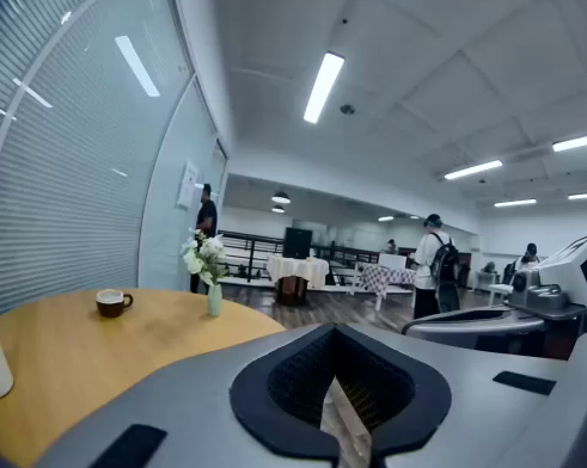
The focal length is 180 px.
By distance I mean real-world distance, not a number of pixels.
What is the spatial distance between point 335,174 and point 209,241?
3.582 m

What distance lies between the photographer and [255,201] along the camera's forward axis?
5254 mm

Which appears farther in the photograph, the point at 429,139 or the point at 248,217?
the point at 248,217

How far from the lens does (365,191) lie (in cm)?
382.5

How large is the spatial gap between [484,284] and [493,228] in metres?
1.940

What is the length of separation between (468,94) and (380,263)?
3.393m

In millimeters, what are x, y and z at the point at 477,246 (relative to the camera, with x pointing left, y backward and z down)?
(-6123, -4180, 447)

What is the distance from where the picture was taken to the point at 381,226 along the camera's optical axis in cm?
500.5

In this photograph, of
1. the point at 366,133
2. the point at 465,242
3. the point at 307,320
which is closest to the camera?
the point at 307,320

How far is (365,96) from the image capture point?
254.8 cm

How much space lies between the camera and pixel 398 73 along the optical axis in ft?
6.168

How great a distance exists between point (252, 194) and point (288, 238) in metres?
2.886

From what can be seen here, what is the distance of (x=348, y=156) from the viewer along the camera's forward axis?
12.409 feet

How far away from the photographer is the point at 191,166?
1.899 m

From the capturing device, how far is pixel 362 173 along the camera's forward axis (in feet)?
12.552

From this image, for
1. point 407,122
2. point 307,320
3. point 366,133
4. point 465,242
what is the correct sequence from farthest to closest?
point 465,242 > point 366,133 > point 407,122 > point 307,320

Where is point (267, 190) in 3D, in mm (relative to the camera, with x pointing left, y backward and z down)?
(775, -5224, -1254)

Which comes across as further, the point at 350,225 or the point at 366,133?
the point at 350,225

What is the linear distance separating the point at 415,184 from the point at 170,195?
16.661 ft

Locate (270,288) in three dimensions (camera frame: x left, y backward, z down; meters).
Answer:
(0.467, -3.567, 1.075)

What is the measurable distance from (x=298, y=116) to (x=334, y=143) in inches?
39.24

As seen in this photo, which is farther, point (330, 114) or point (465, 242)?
point (465, 242)

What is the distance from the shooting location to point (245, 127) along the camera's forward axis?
11.452ft
